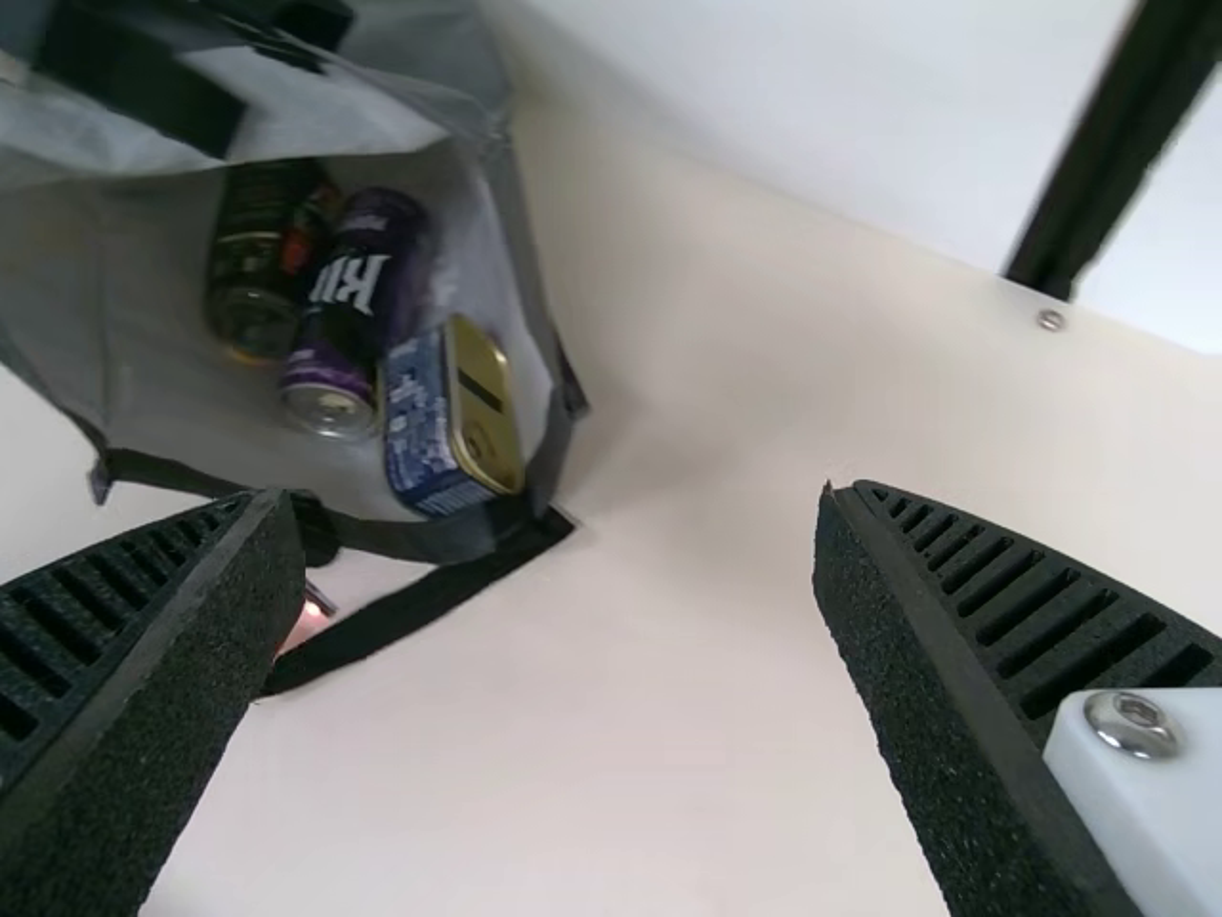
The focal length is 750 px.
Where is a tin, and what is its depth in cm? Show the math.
Pixel: (451, 430)
Edge pixels: (434, 329), (461, 508)
Span in the image = sqrt((461 - 434)^2 + (508 - 329)^2) = 181 px
Physical span: about 9.4 cm
Depth = focal length * physical span / span in the image = 750 * 9.4 / 181 = 39.0 cm
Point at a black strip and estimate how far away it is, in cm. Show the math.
Pixel: (1159, 67)
Edge pixels: (1079, 121), (1154, 160)
Span in the image = sqrt((1154 - 1079)^2 + (160 - 121)^2) = 85 px
Physical span: about 3.8 cm
Depth = focal length * physical span / span in the image = 750 * 3.8 / 85 = 33.5 cm
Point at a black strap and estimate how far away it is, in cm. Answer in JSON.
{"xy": [409, 610], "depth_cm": 37.3}
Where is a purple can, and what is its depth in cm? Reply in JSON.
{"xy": [371, 281], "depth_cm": 42.0}
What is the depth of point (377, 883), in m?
0.313
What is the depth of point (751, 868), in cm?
30.3
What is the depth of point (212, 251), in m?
0.430
